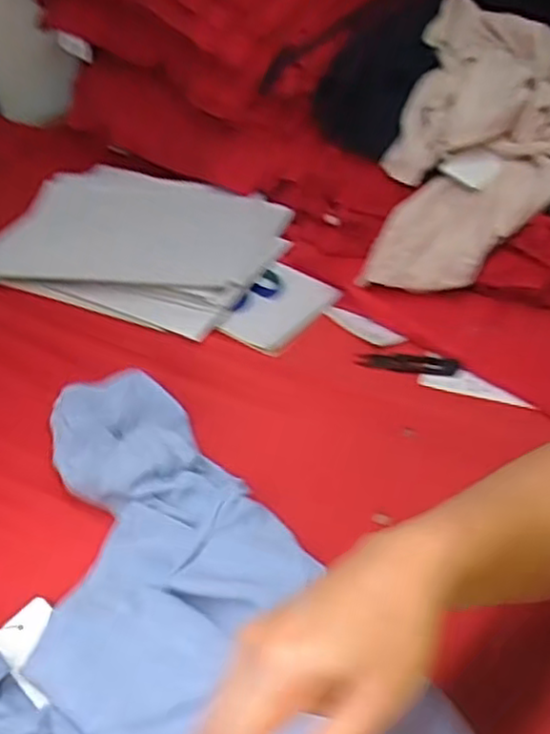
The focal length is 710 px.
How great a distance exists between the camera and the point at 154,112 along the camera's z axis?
0.94 metres

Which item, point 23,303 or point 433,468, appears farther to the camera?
point 23,303

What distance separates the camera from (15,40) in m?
1.05

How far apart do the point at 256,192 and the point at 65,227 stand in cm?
23.6

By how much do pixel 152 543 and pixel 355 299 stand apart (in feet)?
1.18

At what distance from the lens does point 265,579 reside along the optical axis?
490mm

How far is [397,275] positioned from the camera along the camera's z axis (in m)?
0.76

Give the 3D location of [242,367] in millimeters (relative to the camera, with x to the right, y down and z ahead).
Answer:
(-31, 2, 685)

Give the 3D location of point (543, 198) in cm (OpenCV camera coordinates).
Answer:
(26.6, -16.4, 72.5)

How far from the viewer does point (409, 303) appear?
755mm

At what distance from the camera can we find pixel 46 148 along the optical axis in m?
1.06

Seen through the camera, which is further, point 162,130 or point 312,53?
point 162,130

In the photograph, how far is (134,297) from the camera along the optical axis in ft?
2.39

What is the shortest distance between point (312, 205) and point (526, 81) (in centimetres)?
25.3

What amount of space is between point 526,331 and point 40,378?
0.48 m

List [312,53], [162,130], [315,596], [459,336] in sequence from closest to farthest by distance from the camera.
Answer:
[315,596], [459,336], [312,53], [162,130]

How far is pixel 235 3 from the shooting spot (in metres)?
0.78

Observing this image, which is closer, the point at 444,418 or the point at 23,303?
the point at 444,418

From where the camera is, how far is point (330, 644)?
9.68 inches

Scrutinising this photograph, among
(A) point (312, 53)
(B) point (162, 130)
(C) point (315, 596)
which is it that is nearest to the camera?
(C) point (315, 596)

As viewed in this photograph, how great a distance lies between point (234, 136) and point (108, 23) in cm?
20.0

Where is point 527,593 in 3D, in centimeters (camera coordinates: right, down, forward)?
(13.3, 11.9, 35.9)

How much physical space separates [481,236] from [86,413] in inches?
16.69
